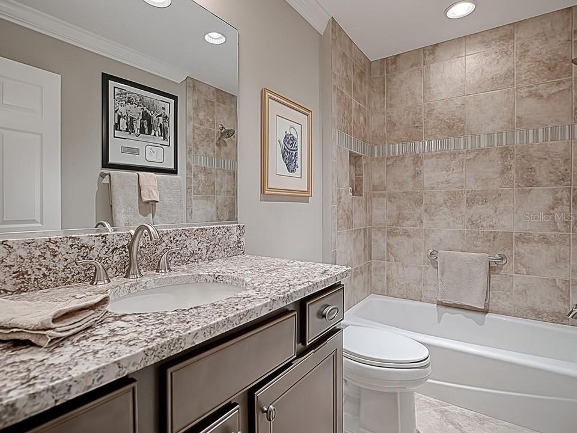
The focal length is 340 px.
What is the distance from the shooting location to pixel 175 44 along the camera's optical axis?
4.46 feet

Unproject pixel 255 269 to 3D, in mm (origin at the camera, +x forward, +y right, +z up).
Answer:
(1243, -121, -192)

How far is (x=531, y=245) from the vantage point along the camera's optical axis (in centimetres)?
242

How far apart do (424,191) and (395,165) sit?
33 cm

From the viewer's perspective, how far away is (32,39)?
951 millimetres

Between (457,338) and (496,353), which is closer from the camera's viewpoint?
(496,353)

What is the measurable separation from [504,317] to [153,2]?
2.82m

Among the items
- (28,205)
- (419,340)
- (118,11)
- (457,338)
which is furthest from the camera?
(457,338)

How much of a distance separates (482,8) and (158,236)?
248cm

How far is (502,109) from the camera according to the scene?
2498mm

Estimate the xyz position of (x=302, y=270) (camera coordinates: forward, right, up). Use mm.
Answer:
(1237, 49, -194)

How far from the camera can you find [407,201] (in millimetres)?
2914

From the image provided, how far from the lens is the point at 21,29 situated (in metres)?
0.93

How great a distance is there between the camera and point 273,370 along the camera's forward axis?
913 mm

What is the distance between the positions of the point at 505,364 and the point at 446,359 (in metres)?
0.31

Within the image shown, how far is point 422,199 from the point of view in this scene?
2.84 m

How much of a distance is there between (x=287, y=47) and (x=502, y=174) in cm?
178

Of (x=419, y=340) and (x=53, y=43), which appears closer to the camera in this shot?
(x=53, y=43)

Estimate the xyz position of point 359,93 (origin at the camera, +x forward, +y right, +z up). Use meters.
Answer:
(2.83, 0.59, 1.01)

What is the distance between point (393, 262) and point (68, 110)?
2625mm

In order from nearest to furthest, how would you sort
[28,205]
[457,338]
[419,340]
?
[28,205] → [419,340] → [457,338]

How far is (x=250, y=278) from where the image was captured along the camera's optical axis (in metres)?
1.10
